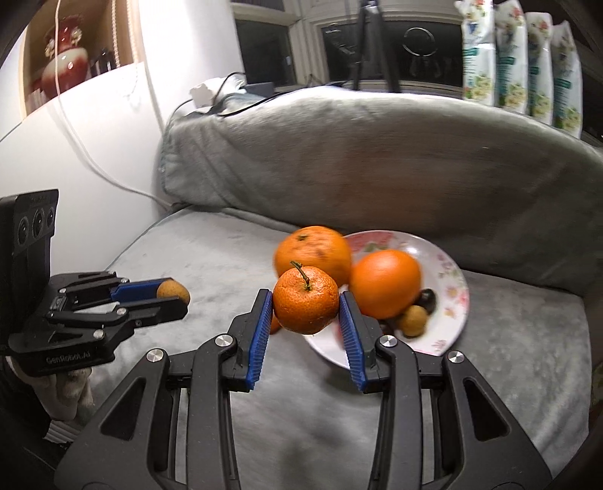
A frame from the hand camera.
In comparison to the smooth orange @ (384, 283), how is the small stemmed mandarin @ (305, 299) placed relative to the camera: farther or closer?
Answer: closer
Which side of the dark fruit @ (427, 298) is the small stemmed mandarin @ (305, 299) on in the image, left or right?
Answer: left
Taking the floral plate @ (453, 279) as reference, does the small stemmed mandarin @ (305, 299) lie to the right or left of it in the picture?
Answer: left
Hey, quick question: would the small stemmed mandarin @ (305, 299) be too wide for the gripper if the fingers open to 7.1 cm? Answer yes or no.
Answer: no
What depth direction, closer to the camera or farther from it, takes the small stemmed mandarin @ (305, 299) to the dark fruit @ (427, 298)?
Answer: farther
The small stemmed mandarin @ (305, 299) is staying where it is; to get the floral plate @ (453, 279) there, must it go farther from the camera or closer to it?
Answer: closer
